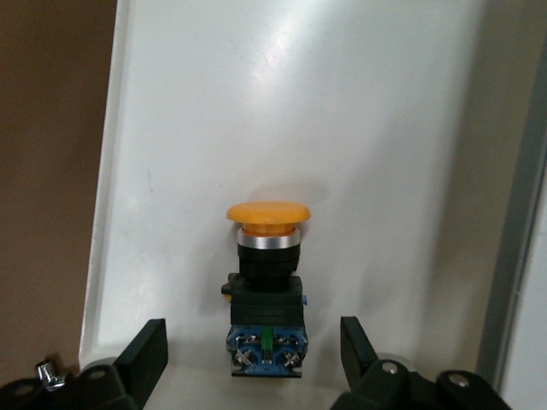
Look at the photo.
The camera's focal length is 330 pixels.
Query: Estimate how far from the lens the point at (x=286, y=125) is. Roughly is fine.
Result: About 17 centimetres from the camera.
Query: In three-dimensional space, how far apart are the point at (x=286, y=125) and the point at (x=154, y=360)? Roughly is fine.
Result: They're about 12 centimetres apart.
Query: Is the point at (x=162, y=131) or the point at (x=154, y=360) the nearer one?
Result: It looks like the point at (x=154, y=360) is nearer.
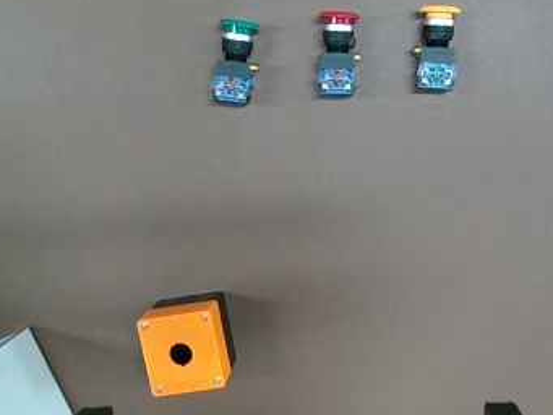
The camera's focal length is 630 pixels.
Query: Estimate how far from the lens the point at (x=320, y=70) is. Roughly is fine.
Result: About 58 centimetres from the camera.
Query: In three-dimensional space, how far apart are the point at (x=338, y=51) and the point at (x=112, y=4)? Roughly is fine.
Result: They're about 23 centimetres apart.
